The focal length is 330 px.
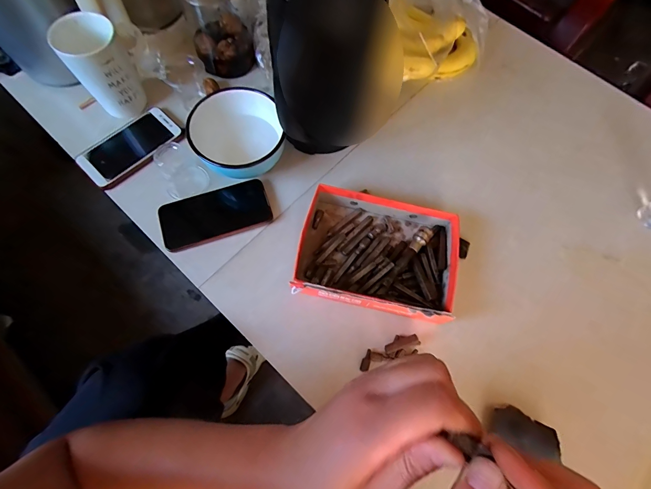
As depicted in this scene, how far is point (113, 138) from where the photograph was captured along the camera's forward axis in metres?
0.541

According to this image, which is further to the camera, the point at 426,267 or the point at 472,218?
the point at 472,218

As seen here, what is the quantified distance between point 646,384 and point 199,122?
0.703 metres

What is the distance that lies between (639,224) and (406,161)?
384 mm

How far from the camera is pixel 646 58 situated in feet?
4.028

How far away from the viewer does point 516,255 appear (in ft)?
1.654

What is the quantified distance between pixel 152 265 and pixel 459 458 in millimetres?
905

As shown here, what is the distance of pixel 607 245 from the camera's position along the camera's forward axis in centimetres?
51.6

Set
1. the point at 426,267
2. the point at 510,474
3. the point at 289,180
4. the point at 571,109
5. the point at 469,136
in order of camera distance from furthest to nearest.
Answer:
the point at 571,109 → the point at 469,136 → the point at 289,180 → the point at 426,267 → the point at 510,474

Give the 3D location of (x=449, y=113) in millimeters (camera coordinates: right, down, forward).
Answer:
(220, -233, 592)

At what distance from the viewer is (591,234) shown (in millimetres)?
526

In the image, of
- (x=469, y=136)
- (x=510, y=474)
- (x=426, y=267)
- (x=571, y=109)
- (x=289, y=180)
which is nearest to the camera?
(x=510, y=474)

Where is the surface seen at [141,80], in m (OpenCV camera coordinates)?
(-0.299, -0.266, 0.541)

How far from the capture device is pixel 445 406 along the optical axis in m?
0.167

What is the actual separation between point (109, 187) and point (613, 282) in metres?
0.765

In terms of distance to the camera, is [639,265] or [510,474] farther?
[639,265]

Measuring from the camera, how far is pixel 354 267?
470 millimetres

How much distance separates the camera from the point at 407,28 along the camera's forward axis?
521 mm

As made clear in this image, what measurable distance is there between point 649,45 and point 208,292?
172.6 cm

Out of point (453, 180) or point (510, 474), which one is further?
point (453, 180)

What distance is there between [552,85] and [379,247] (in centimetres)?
51.4

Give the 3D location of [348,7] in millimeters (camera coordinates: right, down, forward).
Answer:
(26, -266, 374)

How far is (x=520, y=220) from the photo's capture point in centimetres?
53.4
